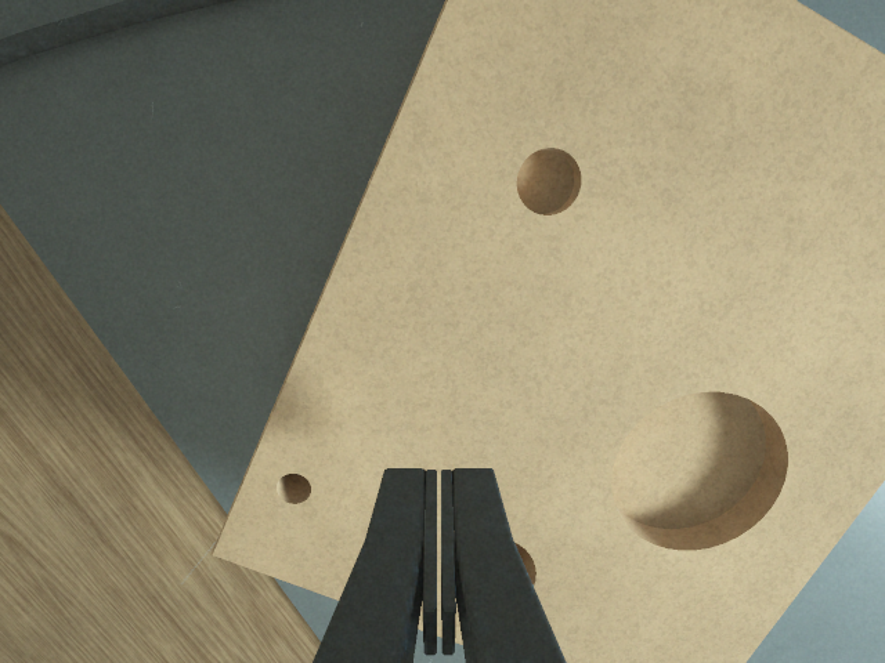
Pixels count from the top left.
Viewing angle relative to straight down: 15 degrees
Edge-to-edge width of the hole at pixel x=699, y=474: 45 mm
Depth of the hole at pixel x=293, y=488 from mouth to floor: 9 mm
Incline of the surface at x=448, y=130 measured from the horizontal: 0 degrees
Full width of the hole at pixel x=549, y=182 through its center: 14 mm
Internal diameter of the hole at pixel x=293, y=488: 8 mm
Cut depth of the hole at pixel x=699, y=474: 9 mm
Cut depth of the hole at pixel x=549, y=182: 6 mm
